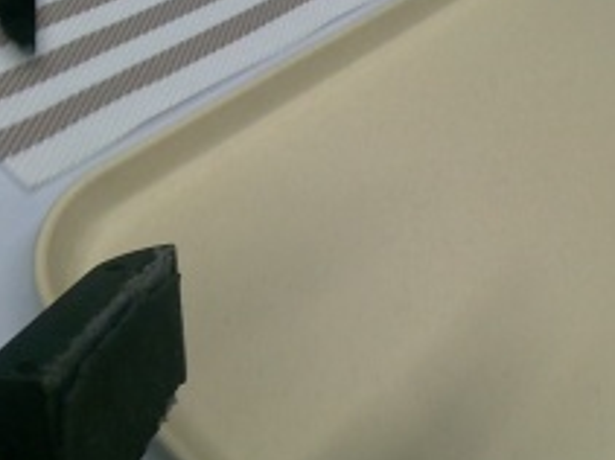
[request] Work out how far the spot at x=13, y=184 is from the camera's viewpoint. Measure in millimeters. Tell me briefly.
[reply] The z-distance from the camera to the spot at x=13, y=184 is 188 mm.
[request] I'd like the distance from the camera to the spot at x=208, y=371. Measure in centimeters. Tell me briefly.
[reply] The spot at x=208, y=371 has a depth from the camera of 15.5 cm.
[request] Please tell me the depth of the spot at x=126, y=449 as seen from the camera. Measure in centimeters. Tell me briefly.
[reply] The spot at x=126, y=449 has a depth from the camera of 8.0 cm.
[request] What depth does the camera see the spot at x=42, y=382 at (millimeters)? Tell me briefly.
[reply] Measured from the camera, the spot at x=42, y=382 is 65 mm away.
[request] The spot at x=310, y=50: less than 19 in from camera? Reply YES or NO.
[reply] YES
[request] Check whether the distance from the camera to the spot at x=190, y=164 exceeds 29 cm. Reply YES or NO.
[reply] NO
